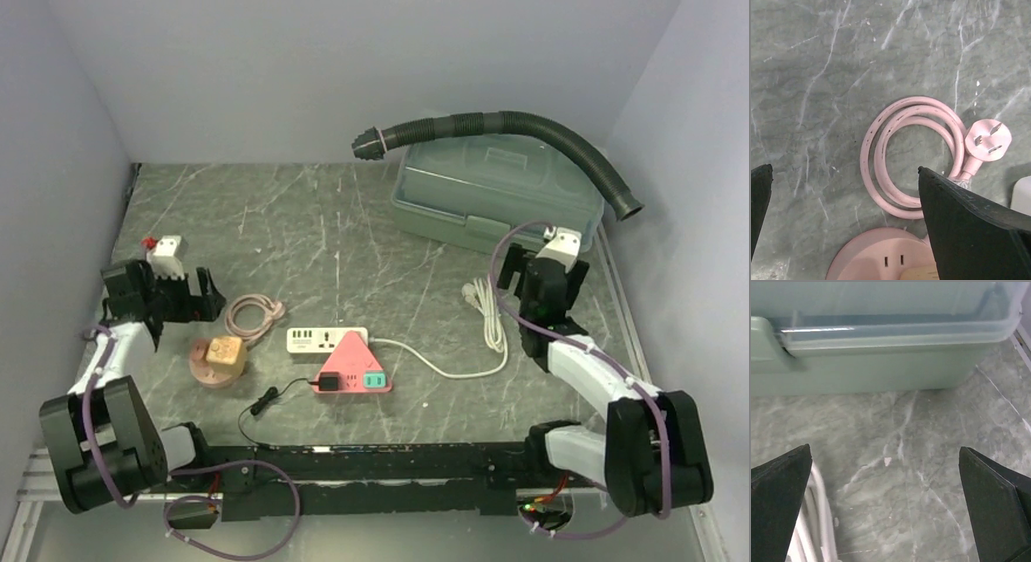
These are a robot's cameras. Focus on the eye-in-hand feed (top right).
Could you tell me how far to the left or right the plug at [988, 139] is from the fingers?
It comes to 11.8 centimeters right.
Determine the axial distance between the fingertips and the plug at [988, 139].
Around 5.5 centimeters forward.
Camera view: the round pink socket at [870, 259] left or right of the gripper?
Right, as far as I can tell.
